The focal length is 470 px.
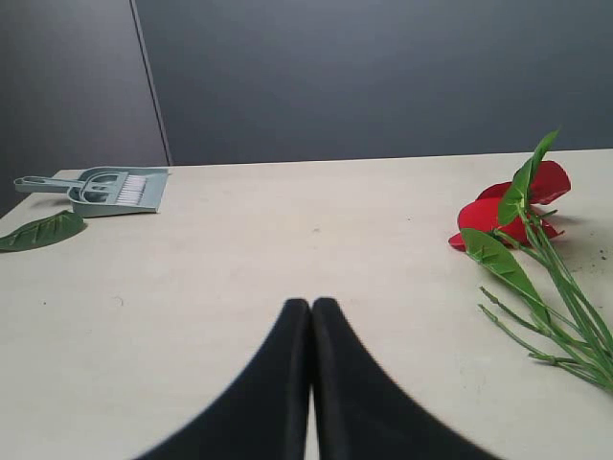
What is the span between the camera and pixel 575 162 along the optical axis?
0.638 m

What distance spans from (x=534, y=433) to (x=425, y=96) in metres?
0.722

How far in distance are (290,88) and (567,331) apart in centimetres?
68.8

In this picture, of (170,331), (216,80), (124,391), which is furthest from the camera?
(216,80)

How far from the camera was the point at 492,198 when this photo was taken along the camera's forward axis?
1.551 ft

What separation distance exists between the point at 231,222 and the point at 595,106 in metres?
0.756

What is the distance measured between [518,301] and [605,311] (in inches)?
2.59

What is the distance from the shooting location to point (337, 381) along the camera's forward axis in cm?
7.9

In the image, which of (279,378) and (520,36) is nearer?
(279,378)

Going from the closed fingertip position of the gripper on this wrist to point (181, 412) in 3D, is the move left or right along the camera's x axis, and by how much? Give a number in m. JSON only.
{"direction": "left", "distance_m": 0.085}

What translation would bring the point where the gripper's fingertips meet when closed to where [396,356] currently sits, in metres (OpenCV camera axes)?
(0.067, 0.079, 0.235)

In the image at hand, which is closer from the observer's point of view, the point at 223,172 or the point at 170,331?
the point at 170,331

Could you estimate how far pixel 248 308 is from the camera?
0.412m

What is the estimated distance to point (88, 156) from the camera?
929mm

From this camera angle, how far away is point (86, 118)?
89.9 cm

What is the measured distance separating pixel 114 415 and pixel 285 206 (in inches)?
12.09

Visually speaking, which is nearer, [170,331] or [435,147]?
[170,331]

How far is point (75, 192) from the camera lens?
0.604 meters

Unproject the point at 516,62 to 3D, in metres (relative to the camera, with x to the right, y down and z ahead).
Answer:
(0.387, -0.266, 0.869)

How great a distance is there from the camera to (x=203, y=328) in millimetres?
394

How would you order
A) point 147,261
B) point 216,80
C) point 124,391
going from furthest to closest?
point 216,80, point 147,261, point 124,391

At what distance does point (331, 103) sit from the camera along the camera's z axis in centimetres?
93.6

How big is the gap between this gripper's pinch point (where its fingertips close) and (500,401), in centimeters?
25.4

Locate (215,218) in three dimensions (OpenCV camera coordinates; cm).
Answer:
(-10.7, 1.1, 56.0)

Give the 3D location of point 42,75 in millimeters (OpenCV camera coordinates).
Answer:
(-454, -231, 825)

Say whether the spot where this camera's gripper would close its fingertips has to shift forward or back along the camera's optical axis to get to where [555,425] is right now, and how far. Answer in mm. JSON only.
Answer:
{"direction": "forward", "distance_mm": 179}

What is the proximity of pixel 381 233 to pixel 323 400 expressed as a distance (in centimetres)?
43.6
